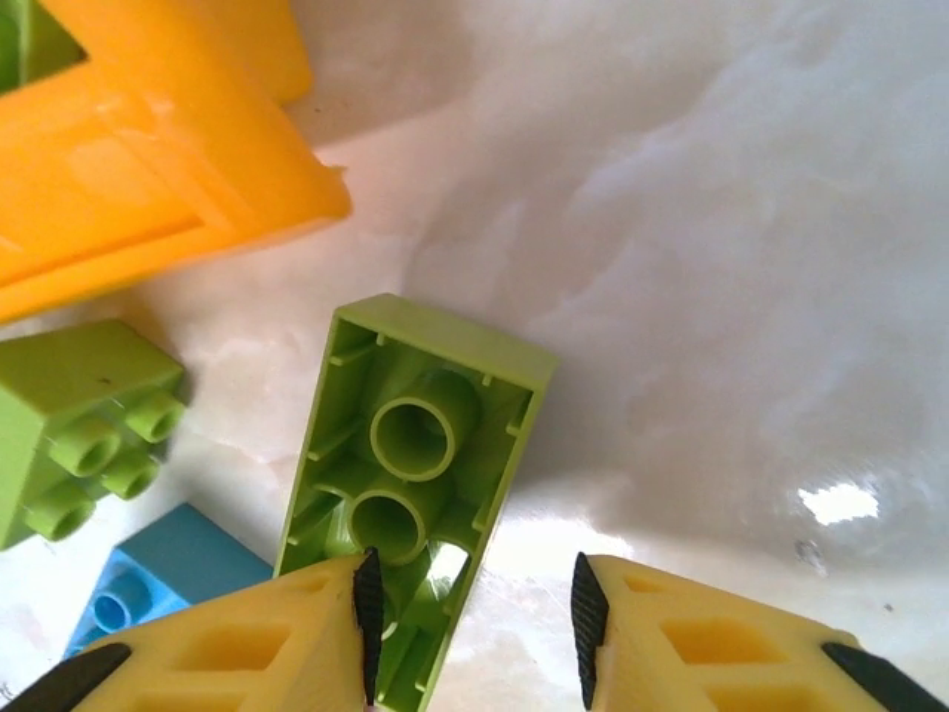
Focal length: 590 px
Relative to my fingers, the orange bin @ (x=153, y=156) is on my left.
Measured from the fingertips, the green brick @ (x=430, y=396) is 1.3 inches away.
